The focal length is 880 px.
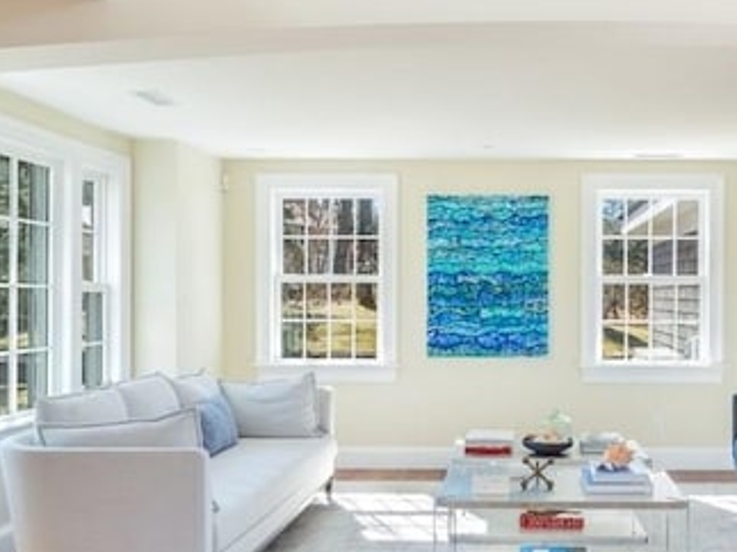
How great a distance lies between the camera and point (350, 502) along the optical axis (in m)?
5.72

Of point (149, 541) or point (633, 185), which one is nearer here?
point (149, 541)

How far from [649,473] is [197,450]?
2104 mm

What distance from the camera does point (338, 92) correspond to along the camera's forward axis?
457 centimetres

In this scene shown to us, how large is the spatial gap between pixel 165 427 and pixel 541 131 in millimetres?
2936

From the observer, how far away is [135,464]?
144 inches

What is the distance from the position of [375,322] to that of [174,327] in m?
1.56

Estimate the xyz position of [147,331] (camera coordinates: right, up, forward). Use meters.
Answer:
(-1.47, -0.38, 6.28)

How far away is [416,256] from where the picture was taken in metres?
6.90

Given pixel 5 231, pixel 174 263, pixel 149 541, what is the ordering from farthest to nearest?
pixel 174 263 > pixel 5 231 > pixel 149 541

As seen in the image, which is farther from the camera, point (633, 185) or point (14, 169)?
point (633, 185)

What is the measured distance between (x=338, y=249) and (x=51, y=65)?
3.79 meters

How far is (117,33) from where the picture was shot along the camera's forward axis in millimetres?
3137

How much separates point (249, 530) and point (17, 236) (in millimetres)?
2156

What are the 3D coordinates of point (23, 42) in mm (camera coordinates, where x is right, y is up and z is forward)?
(-1149, 795, 3210)

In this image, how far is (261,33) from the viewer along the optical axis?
10.0 ft

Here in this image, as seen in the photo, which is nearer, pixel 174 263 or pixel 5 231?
pixel 5 231

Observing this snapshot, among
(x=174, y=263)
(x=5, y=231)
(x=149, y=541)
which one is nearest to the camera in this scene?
(x=149, y=541)

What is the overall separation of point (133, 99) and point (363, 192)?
2443 millimetres

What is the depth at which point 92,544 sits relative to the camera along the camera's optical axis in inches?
145

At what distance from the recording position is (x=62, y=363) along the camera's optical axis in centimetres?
554

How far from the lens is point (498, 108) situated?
4.82 m

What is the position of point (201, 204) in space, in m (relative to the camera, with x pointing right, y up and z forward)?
(-1.18, 0.52, 6.69)
